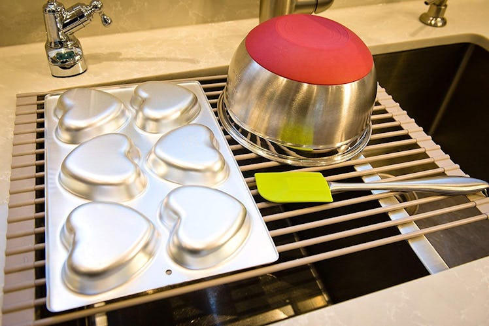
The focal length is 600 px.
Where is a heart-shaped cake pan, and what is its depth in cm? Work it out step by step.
Location: (134, 199)
Edges: (46, 215), (244, 181)
Span in the image = sqrt((244 - 46)^2 + (215 - 181)^2) = 201 px
Real span ≈ 20.6 cm
Depth = focal length * real span / span in the image = 600 * 20.6 / 201 = 61.5 cm
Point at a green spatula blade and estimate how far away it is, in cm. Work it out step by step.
Location: (293, 187)
Edges: (256, 184), (330, 191)
Span in the image = sqrt((330 - 256)^2 + (191 - 184)^2) = 74 px
Real span ≈ 8.2 cm
Depth = focal length * real span / span in the image = 600 * 8.2 / 74 = 66.5 cm
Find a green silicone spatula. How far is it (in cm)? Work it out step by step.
Location: (325, 188)
Edges: (257, 186), (488, 186)
Span in the image = 488 - 257 = 231 px
Real span ≈ 25.8 cm
Depth = focal length * real span / span in the image = 600 * 25.8 / 231 = 67.0 cm
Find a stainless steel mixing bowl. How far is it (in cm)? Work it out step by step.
Location: (296, 114)
Edges: (220, 98), (370, 129)
Span in the image = sqrt((370 - 220)^2 + (129 - 98)^2) = 153 px
Real span ≈ 17.7 cm
Depth = focal length * real span / span in the image = 600 * 17.7 / 153 = 69.4 cm
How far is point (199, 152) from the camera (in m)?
0.662
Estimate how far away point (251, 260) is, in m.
0.591
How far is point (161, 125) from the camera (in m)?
0.708
